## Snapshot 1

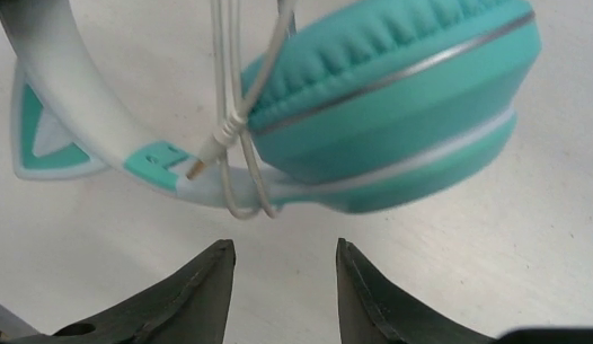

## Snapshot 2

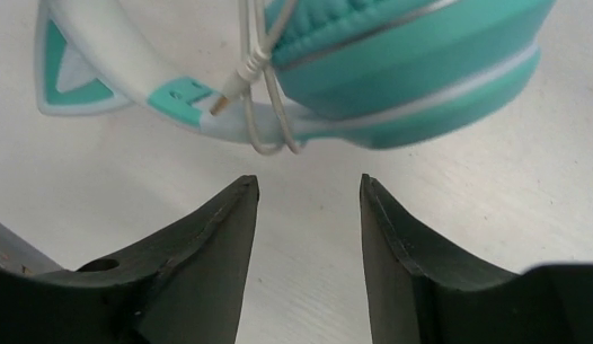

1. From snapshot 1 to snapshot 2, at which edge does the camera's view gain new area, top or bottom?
bottom
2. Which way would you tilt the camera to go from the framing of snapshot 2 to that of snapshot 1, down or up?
up
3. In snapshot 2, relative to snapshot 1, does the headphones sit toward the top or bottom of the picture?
top
